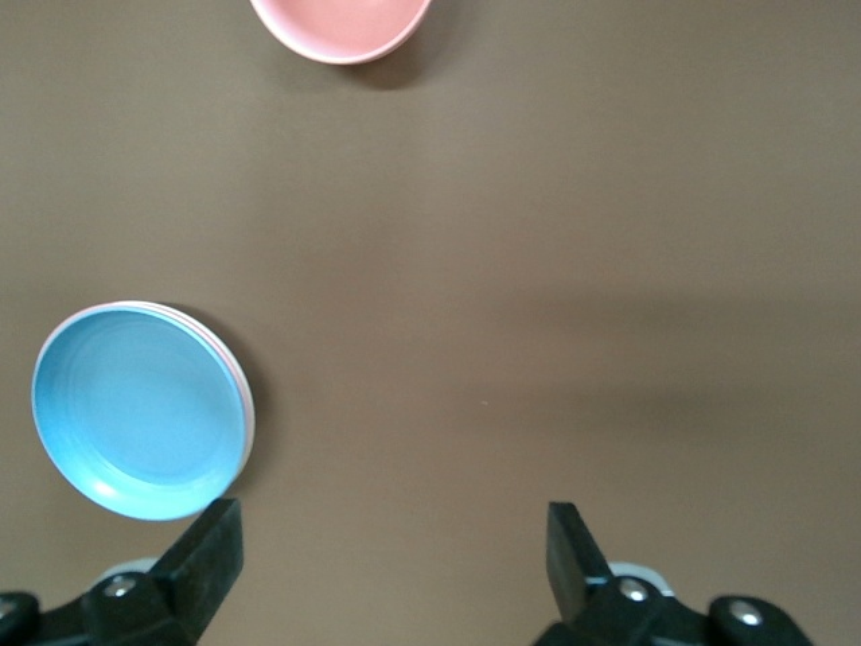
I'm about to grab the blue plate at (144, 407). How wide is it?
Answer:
~20.2 cm
